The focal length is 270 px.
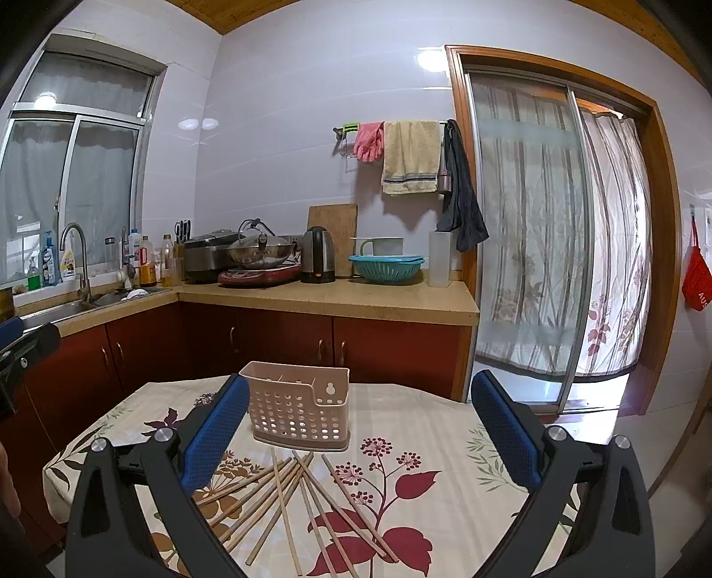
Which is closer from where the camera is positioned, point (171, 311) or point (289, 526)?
point (289, 526)

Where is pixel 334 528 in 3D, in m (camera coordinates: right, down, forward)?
(-0.032, 0.307, 0.269)

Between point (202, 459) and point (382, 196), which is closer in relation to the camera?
point (202, 459)

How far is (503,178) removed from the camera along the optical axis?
1.21 meters

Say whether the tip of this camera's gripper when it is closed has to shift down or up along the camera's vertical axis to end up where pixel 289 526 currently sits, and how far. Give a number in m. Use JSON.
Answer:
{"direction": "down", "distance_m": 0.271}

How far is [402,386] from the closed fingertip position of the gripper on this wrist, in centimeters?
61.5

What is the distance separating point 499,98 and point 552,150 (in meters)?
0.43

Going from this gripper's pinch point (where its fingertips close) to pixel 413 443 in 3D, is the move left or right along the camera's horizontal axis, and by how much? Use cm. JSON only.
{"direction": "right", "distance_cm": 10.1}

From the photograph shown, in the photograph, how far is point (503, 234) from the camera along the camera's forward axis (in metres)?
1.27

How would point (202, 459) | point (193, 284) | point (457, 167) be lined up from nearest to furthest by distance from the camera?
1. point (202, 459)
2. point (457, 167)
3. point (193, 284)

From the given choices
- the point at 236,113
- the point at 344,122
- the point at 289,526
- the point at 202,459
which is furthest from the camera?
the point at 236,113

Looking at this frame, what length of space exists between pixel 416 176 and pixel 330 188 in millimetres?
442

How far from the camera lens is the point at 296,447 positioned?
43.4 cm

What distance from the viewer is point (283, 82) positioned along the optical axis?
1225 mm

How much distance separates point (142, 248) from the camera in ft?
3.57

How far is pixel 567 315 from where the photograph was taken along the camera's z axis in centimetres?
119.6

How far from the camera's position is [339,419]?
0.42m

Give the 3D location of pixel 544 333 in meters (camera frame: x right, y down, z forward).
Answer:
(1.037, 0.190, 1.265)

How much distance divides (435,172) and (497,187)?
44.3cm

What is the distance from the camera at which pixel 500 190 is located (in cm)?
123.0

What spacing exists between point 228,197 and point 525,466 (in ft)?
5.89

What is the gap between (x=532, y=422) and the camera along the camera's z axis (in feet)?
0.24

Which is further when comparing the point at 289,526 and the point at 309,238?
the point at 309,238

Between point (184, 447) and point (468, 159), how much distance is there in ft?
4.32

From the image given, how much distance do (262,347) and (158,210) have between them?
124.1 cm

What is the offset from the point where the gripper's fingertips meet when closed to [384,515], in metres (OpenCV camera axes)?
(0.035, 0.266, 0.163)

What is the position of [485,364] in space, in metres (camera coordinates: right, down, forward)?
(0.731, 0.372, 1.420)
